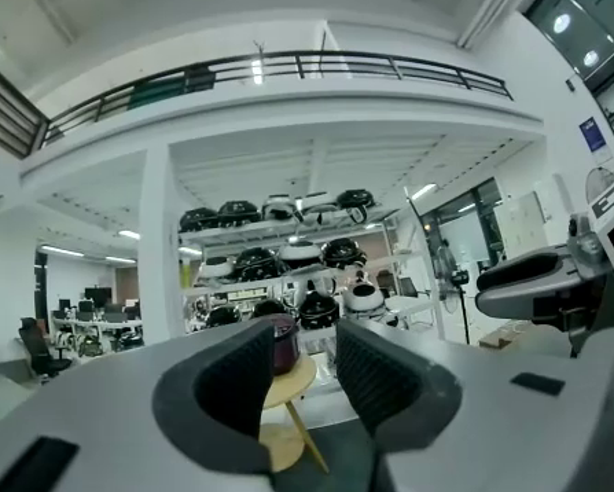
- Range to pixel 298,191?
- Roughly 137.8 inches from the viewpoint.
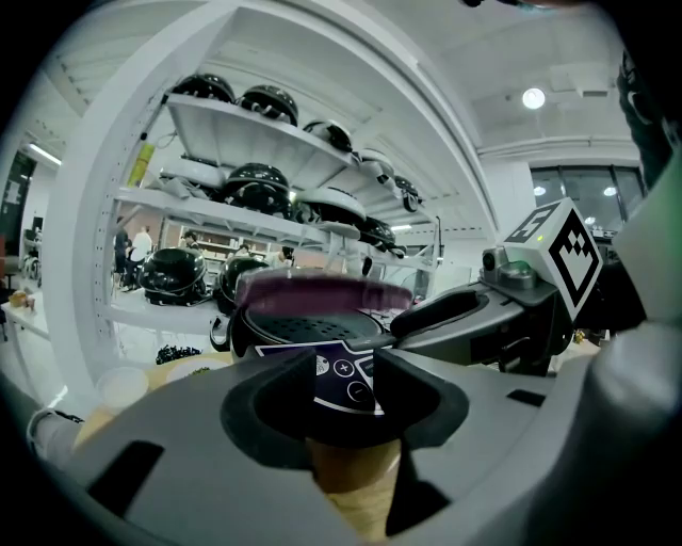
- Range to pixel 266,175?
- Roughly 21.4 inches from the viewpoint.
